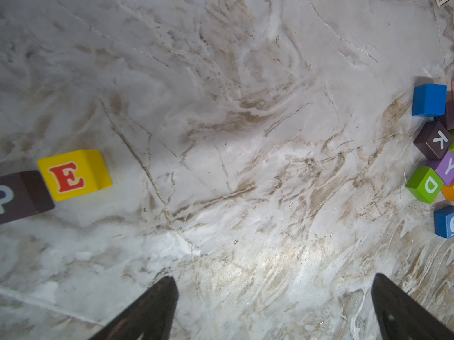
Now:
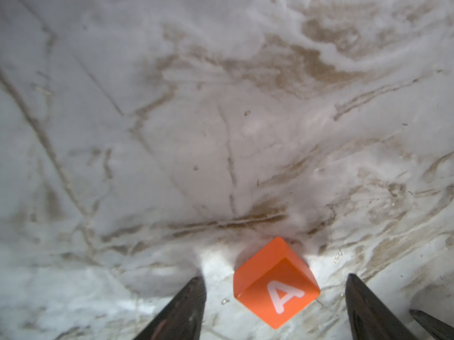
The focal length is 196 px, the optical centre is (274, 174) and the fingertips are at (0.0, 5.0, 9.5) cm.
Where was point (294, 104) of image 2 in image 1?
[245, 134]
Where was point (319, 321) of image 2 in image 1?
[294, 248]
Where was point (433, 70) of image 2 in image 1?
[304, 104]
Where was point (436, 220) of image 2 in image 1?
[340, 173]
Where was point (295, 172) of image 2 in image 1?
[254, 164]
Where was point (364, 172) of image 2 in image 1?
[288, 156]
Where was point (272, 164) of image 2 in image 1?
[242, 162]
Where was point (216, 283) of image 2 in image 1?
[229, 231]
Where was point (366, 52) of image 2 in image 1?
[270, 106]
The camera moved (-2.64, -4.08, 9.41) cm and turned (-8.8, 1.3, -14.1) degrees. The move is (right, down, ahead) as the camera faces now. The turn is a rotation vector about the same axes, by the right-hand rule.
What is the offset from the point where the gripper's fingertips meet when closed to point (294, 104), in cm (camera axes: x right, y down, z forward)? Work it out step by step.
Same point in image 1: (245, 134)
Lens distortion: small
Without the rotation = (245, 134) rotated by (8.8, -1.3, 14.1) degrees = (254, 95)
Parallax in x = 254 − 294 = -40 px
Pixels from centre = 254 − 274 = -20 px
Depth = (focal length × move right − pixels from centre × move ahead) / parallax = (196 × (-2.64) − (-20) × 9.41) / (-40) = (-517.44 − (-188.2)) / (-40) = -329.24 / (-40) = 8.2 cm
Right of the camera = (x − centre x) × depth / focal length = (294 − 274) × 8.2 / 196 = 0.8 cm
Down from the camera = (y − centre y) × depth / focal length = (104 − 174) × 8.2 / 196 = -2.9 cm
From the fingertips = (right, down, depth) − fingertips = (0.8, -2.9, 8.2) − (0.0, 5.0, 9.5) = (0.8, -7.9, -1.3) cm
Between the fingers? no
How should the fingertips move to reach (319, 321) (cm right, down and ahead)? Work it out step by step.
Same point in image 1: (294, 248)
Lens distortion: small
Without the rotation = (294, 248) rotated by (8.8, -1.3, 14.1) degrees = (275, 217)
Parallax in y = 217 − 321 = -104 px
Pixels from centre = 217 − 174 = 43 px
Depth = (focal length × move down − pixels from centre × move ahead) / parallax = (196 × (-4.08) − 43 × 9.41) / (-104) = (-799.68 − 404.63) / (-104) = -1204.31 / (-104) = 11.6 cm
Right of the camera ≈ 2.6 cm
Down from the camera ≈ 8.2 cm
From the fingertips = (right, down, depth) − fingertips = (2.6, 8.2, 11.6) − (0.0, 5.0, 9.5) = (2.6, 3.2, 2.1) cm
Between the fingers? no
